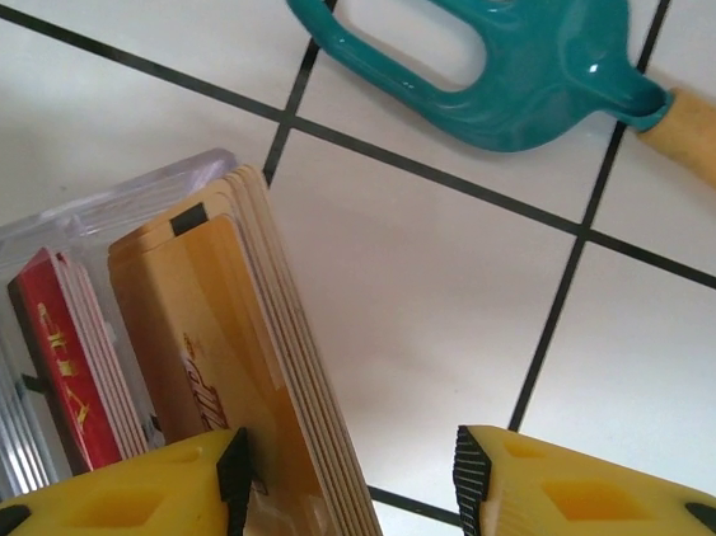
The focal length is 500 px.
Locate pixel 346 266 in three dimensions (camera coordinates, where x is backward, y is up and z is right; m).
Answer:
(-0.154, 0.001, -0.004)

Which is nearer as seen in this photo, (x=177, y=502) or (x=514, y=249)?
(x=177, y=502)

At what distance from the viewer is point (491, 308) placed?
6.29 inches

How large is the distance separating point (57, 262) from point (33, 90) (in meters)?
0.085

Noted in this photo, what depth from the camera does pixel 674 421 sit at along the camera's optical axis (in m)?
0.167

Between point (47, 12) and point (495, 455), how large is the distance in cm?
16.7

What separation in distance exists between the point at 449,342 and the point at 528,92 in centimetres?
7.9

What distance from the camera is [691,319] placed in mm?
167

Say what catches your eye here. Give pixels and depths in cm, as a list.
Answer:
- teal garden fork (508,48): 15.1 cm

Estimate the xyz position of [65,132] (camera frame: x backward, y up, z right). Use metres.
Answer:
(-0.145, 0.040, -0.087)

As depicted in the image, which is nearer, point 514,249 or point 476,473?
point 476,473

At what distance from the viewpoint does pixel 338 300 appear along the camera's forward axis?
154 mm

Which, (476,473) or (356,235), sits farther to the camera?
(356,235)

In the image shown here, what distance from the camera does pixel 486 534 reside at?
79mm

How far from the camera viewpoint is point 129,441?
0.088m

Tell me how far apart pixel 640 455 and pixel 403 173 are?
0.121m

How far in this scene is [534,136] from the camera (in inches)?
5.96

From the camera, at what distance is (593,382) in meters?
0.164
